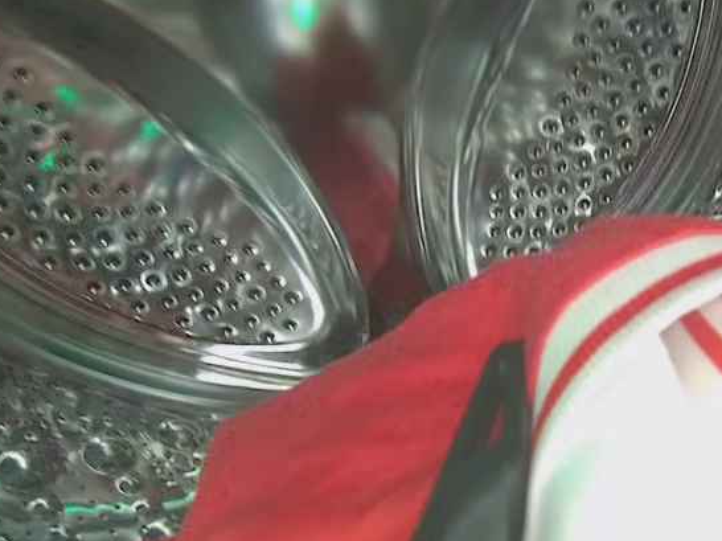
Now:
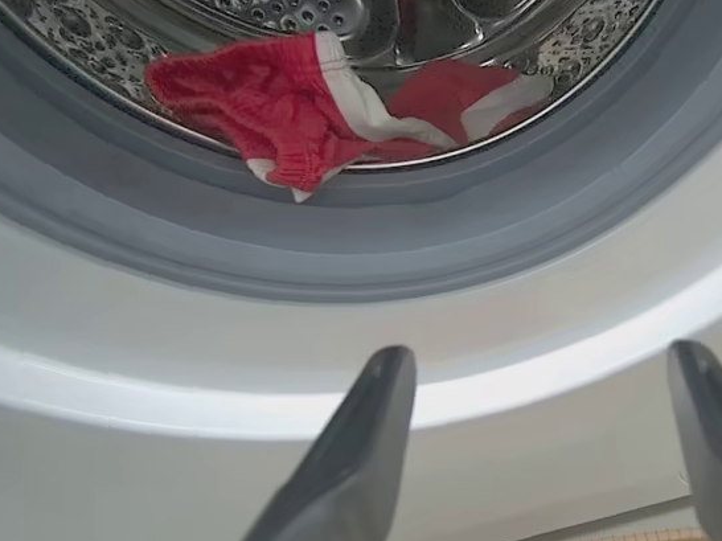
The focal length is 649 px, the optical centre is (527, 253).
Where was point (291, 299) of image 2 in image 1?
out of view
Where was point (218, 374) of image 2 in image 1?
out of view
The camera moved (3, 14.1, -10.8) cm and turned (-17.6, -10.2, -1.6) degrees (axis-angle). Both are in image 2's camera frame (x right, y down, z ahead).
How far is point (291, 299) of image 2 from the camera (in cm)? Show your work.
Same point in image 1: out of view, so can't triangulate
Depth by eye ≈ 26.4 cm
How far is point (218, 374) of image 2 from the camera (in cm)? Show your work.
Same point in image 1: out of view, so can't triangulate
Depth by eye ≈ 28.6 cm
